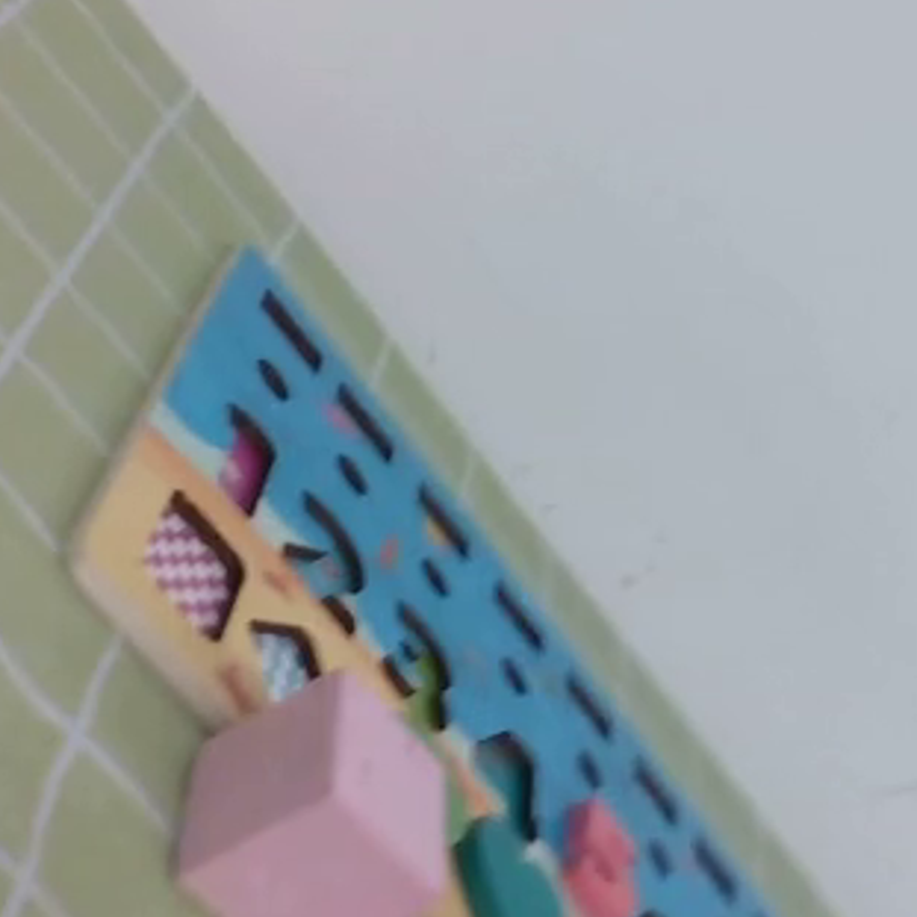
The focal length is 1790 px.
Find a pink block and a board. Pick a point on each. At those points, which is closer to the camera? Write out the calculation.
Pink block: at (314, 847), depth ≈ 32.3 cm
Board: at (272, 538), depth ≈ 42.0 cm
Compare the depths: 32.3 < 42.0
Closer: pink block
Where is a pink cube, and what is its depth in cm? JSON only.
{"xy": [600, 856], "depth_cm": 48.1}
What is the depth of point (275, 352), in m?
0.481
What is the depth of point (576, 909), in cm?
46.7
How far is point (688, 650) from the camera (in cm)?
67.9
